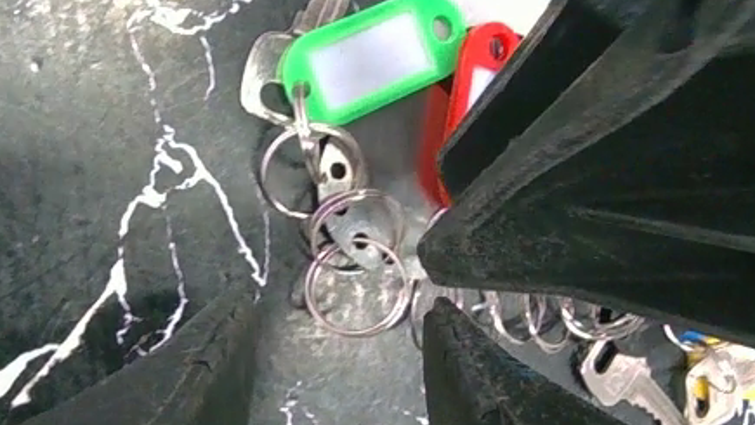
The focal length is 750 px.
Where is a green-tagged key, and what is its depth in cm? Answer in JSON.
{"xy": [368, 58], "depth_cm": 16.4}
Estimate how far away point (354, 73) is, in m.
0.164
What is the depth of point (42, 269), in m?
0.156
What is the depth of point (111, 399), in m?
0.090
